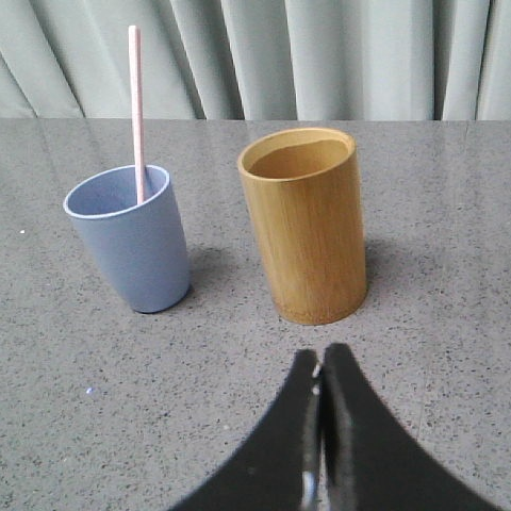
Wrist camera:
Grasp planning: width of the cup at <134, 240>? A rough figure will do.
7 centimeters
